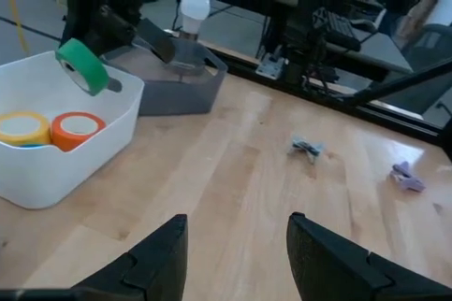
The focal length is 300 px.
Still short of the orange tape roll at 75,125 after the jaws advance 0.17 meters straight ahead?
Yes.

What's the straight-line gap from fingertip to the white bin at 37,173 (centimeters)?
22.3 centimeters.

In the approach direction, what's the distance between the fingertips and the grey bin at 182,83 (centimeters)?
37.5 centimeters.

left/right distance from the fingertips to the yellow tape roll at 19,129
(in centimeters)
Left: 21.8 centimeters.

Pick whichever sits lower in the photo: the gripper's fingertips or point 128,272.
Point 128,272.

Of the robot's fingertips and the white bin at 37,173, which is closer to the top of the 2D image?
The white bin at 37,173.

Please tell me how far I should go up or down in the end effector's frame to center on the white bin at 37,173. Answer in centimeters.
Down: 3.7 centimeters.

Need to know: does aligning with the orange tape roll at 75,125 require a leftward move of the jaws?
Yes.

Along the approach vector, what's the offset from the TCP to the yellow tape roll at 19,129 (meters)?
0.228 meters.

